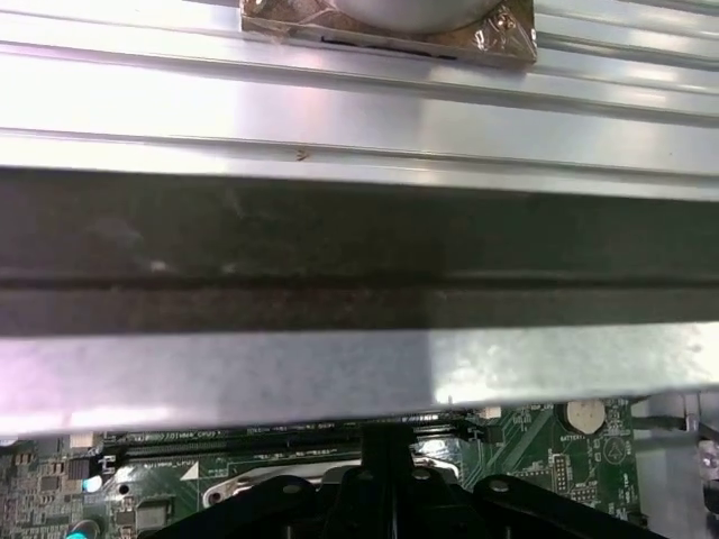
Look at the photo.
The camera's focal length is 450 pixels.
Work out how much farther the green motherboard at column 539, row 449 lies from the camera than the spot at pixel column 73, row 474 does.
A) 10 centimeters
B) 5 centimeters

B

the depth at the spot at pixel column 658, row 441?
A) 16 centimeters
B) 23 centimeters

B

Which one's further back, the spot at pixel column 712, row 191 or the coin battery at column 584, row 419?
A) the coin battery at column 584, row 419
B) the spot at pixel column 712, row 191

B

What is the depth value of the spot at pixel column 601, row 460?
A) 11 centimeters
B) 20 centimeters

B

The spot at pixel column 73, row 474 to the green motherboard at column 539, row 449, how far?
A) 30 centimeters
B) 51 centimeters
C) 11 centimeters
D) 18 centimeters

D

